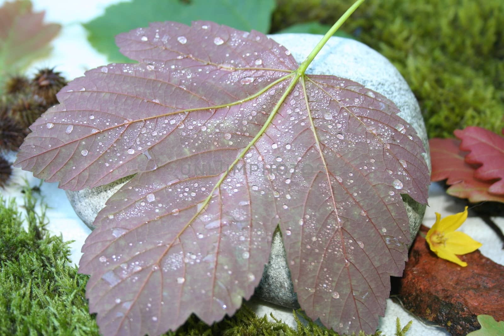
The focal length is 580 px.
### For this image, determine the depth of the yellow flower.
0.207 m.

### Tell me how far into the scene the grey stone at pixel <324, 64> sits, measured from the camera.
0.216 m.

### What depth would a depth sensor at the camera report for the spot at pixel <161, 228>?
0.171 m.

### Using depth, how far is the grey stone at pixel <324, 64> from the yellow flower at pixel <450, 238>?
0.078 m.

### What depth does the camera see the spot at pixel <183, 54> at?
0.193 m.

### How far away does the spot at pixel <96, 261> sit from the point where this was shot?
0.168 m.

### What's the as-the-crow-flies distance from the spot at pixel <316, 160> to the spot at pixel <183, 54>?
0.057 m.

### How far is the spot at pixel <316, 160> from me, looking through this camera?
0.179 m.

